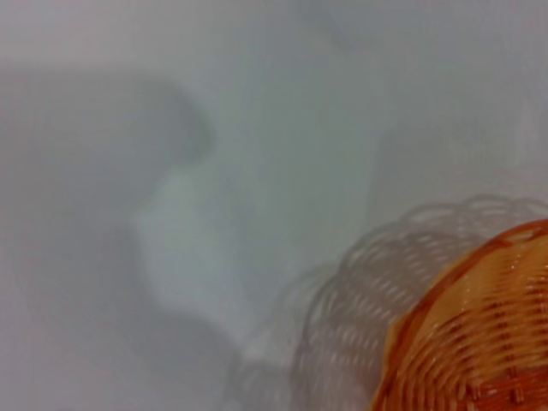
Q1. Give me the depth of the surface at (142, 294). Reply in plain English.
A1. In this image, the depth of the surface at (142, 294) is roughly 19.4 centimeters.

Q2. Give me the depth of the surface at (498, 119). Reply in plain English.
A2. In this image, the depth of the surface at (498, 119) is roughly 25.3 centimeters.

Q3. Give me the depth of the surface at (242, 193). Reply in plain English.
A3. In this image, the depth of the surface at (242, 193) is roughly 21.0 centimeters.

Q4. Give me the depth of the surface at (192, 88). Reply in plain English.
A4. In this image, the depth of the surface at (192, 88) is roughly 20.9 centimeters.

Q5. Give me the depth of the surface at (110, 392). Reply in plain English.
A5. In this image, the depth of the surface at (110, 392) is roughly 18.7 centimeters.

